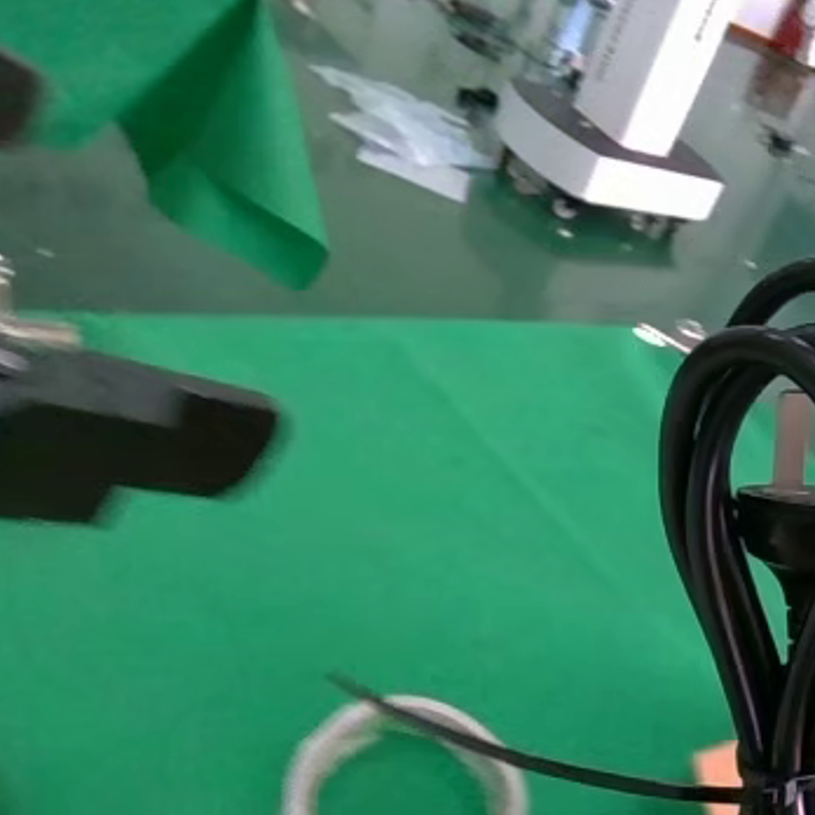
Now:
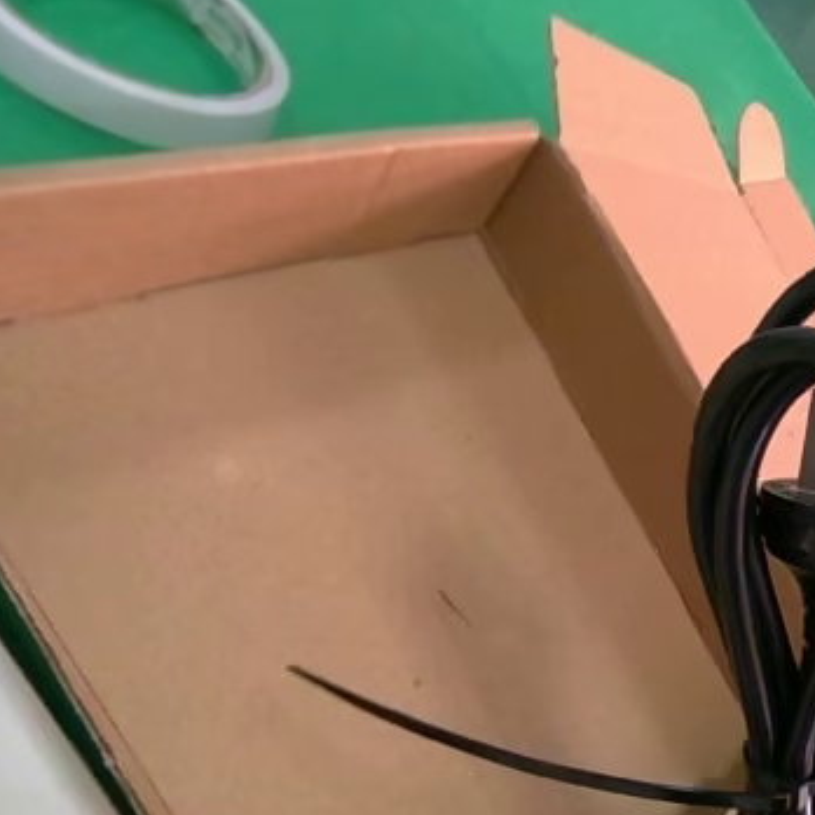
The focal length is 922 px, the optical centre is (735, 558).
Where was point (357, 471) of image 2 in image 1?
out of view
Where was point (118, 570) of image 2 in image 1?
out of view
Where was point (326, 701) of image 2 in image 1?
out of view
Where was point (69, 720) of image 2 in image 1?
out of view
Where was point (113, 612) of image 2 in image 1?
out of view
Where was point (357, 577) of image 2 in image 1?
out of view
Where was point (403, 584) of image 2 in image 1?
out of view
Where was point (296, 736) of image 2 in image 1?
out of view
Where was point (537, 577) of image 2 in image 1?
out of view
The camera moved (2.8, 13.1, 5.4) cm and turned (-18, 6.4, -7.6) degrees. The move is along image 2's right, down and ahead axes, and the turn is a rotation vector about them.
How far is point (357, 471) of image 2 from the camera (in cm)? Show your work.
Match in image 1: out of view, so can't triangulate
Estimated depth ≈ 28.6 cm
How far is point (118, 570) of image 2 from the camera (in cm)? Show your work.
Match in image 1: out of view, so can't triangulate
Estimated depth ≈ 23.1 cm
